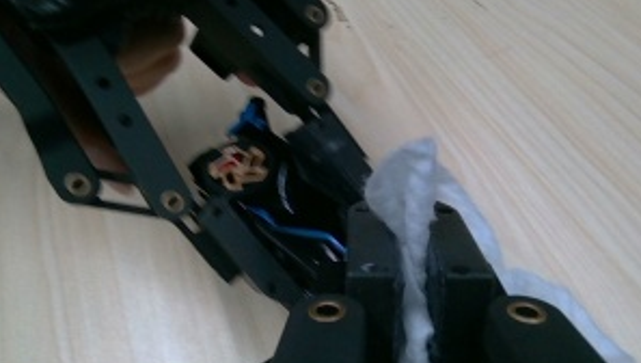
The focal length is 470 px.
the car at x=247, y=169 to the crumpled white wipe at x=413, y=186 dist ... 6.6 cm
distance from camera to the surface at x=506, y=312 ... 6.7 cm
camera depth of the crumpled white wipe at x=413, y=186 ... 9.0 cm
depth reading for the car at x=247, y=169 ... 14.2 cm
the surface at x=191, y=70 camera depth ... 27.5 cm
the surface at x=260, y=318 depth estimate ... 18.0 cm
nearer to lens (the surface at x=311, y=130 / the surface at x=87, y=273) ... the surface at x=311, y=130
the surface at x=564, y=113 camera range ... 22.8 cm
